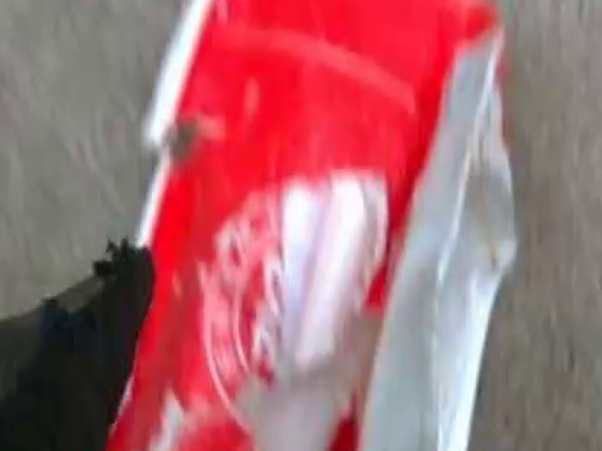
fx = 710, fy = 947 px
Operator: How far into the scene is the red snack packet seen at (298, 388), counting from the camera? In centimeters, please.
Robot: Looks like 14.0 centimeters.
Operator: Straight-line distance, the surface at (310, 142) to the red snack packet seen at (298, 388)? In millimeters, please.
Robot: Around 41 millimeters.
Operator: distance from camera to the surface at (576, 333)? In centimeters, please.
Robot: It's roughly 19.3 centimeters from the lens.
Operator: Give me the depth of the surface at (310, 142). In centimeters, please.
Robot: The depth is 15.5 centimeters.
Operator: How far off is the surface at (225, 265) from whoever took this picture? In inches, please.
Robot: It's roughly 5.9 inches from the lens.
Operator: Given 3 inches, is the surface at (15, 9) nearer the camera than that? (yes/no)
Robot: no
